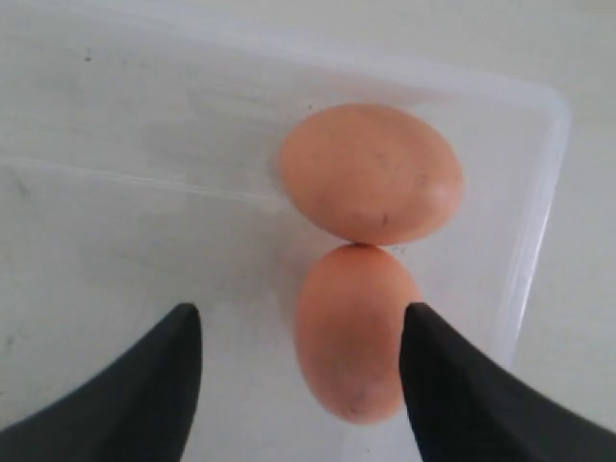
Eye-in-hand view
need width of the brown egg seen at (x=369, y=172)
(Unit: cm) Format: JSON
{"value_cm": 5.6}
